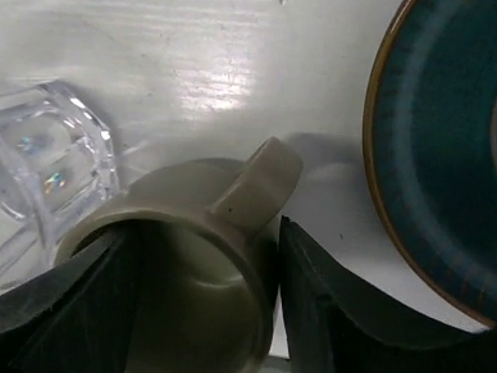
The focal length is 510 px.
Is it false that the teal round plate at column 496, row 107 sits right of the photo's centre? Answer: No
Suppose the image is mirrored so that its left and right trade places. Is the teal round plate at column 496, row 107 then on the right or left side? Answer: Left
